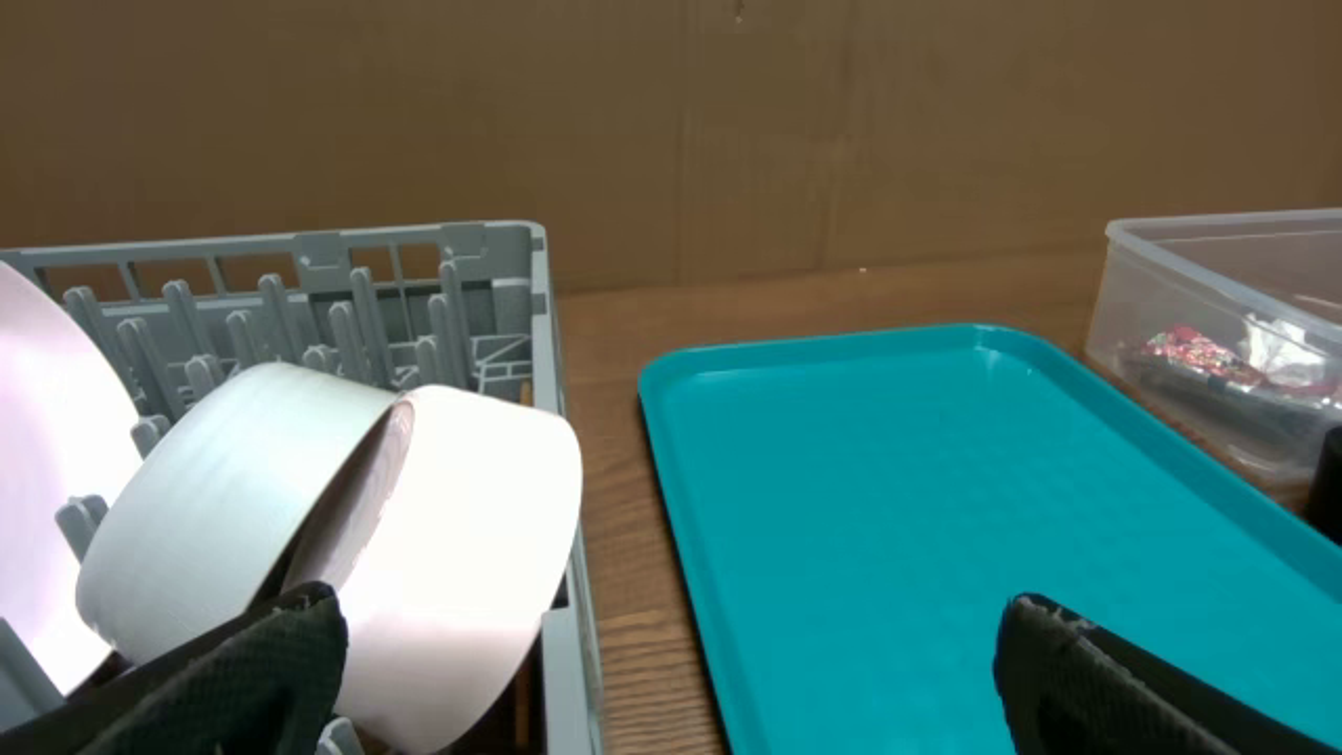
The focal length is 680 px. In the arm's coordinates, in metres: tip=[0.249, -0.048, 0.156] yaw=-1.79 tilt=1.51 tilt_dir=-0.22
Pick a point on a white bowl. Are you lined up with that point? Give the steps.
White bowl: pixel (435, 542)
Where the gripper would land if lowered vertically: below the image
Offset right in the image ≈ -0.063 m
Offset up in the image ≈ 0.072 m
Image right, in the arm's axes = (cos(yaw), sin(yaw)) = (cos(-1.79), sin(-1.79)) = (-0.217, -0.976)
Image up, in the arm's axes = (-sin(yaw), cos(yaw)) = (0.976, -0.217)
Move = offset right × image right + offset up × image up = -0.063 × (-0.217, -0.976) + 0.072 × (0.976, -0.217) = (0.084, 0.046) m
New position = tip + move = (0.249, -0.048) + (0.084, 0.046) = (0.333, -0.002) m
Distance to move = √(0.084² + 0.046²) = 0.096 m
Lined up (within 0.02 m)? 0.096 ≥ 0.02, so no
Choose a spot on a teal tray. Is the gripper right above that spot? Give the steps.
Teal tray: pixel (915, 472)
Where the gripper would land if lowered vertically: below the image
Offset right in the image ≈ 0.138 m
Offset up in the image ≈ 0.243 m
Image right, in the arm's axes = (cos(yaw), sin(yaw)) = (cos(-1.79), sin(-1.79)) = (-0.217, -0.976)
Image up, in the arm's axes = (-sin(yaw), cos(yaw)) = (0.976, -0.217)
Move = offset right × image right + offset up × image up = 0.138 × (-0.217, -0.976) + 0.243 × (0.976, -0.217) = (0.207, -0.187) m
New position = tip + move = (0.249, -0.048) + (0.207, -0.187) = (0.456, -0.235) m
Distance to move = √(0.207² + (-0.187)²) = 0.279 m
Lined up (within 0.02 m)? 0.279 ≥ 0.02, so no
